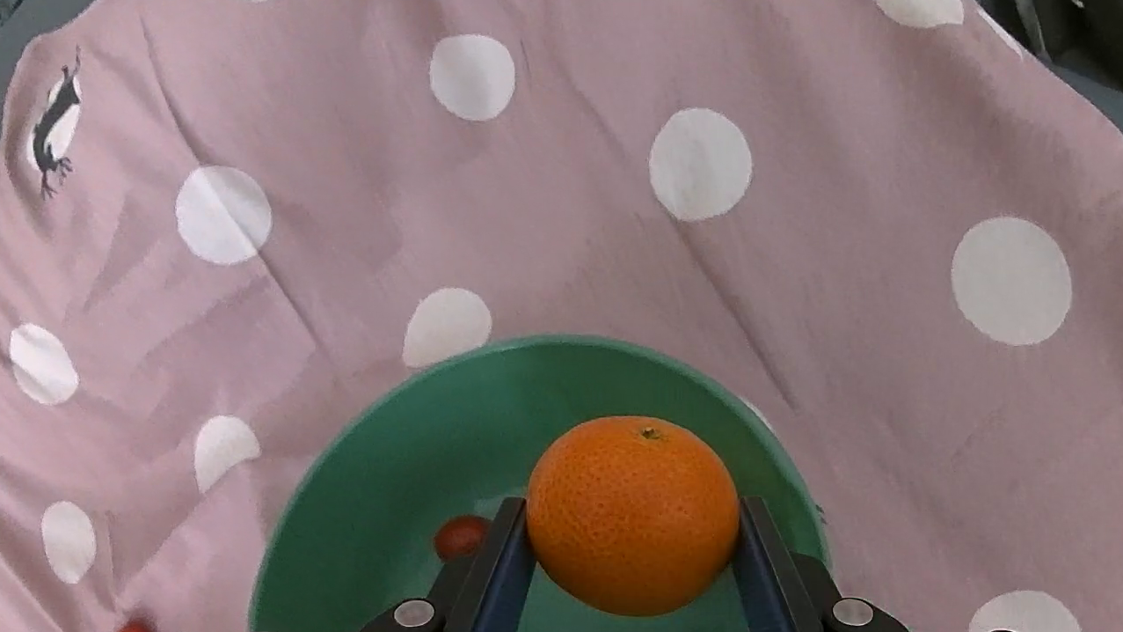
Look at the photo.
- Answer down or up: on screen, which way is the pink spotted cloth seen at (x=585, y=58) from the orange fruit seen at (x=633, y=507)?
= up
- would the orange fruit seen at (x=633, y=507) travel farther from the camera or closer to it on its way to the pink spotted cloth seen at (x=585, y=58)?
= farther
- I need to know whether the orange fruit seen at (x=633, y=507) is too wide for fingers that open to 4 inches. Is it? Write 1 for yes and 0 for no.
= 0
